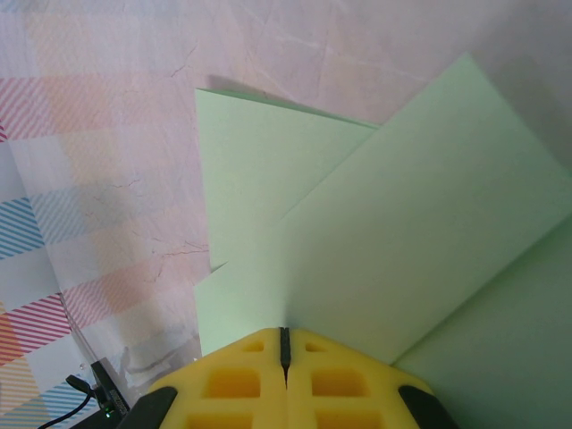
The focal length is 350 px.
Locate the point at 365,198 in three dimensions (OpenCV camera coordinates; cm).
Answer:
(1.5, -0.3, 6.3)

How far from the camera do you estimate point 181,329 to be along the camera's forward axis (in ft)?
0.531

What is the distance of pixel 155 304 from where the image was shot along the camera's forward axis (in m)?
0.181

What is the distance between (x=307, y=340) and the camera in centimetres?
8.1

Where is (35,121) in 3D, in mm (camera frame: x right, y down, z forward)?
(-201, -77, 283)

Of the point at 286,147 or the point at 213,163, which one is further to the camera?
the point at 213,163

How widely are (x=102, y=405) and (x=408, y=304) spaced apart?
475 mm

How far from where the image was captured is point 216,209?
0.343ft

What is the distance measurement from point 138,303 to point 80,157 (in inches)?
3.66

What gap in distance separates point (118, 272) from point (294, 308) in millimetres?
172

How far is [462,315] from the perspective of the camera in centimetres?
5.6

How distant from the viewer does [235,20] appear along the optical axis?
74mm

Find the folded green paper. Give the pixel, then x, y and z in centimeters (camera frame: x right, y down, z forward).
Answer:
[384, 241], at (1.8, 0.5, 6.3)

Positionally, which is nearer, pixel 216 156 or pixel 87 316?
pixel 216 156

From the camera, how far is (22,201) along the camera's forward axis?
539 mm

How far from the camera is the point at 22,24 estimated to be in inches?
8.44

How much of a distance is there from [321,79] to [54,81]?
0.204 m

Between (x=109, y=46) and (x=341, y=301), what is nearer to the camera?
(x=341, y=301)
